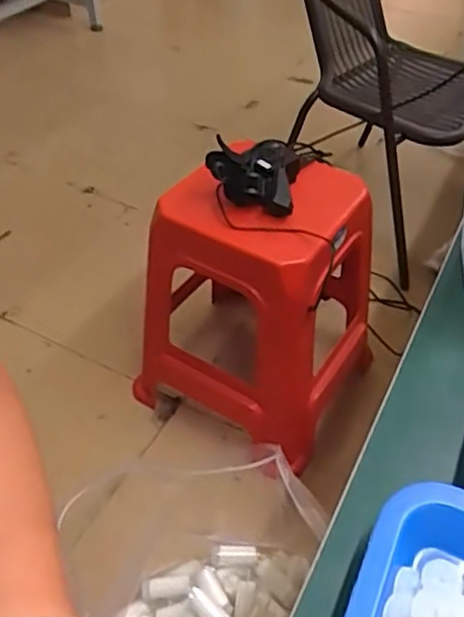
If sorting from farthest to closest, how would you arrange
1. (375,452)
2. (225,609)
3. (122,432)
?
(122,432), (225,609), (375,452)

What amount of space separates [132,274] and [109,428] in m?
0.699

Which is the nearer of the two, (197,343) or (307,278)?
(307,278)

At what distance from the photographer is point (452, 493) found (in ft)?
1.156

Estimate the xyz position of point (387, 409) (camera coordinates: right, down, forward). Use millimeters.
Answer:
(104, 67, 428)

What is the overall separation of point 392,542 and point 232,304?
46.08 inches

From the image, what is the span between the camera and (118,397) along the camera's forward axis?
4.401 feet

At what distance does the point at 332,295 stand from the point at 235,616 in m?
0.870

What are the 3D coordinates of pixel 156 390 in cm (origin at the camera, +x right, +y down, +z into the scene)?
(-15.5, 16.9, 132.7)

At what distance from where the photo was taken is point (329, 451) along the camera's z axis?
1303mm

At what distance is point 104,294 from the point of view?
202.4 cm

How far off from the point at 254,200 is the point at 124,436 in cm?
58.2

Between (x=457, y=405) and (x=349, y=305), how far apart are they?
100.1 centimetres

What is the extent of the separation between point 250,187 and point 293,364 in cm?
29.6

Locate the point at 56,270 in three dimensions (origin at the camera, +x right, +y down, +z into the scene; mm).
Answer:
(-578, -127, 2092)

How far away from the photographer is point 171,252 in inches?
41.14

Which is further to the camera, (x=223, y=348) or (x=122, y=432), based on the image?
(x=223, y=348)

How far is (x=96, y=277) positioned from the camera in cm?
200.8

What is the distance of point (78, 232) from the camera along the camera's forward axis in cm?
197.6

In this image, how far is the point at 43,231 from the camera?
206.1cm

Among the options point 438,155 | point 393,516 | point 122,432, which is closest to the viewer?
point 393,516

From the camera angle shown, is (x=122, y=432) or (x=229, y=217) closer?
(x=229, y=217)

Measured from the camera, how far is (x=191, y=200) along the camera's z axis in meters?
1.029
